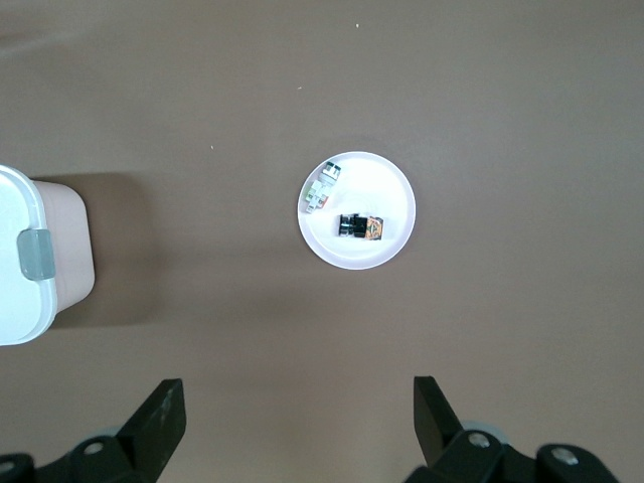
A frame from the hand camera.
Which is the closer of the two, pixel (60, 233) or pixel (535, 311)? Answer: pixel (60, 233)
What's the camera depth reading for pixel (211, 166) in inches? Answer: 24.7
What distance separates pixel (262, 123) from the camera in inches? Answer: 24.2
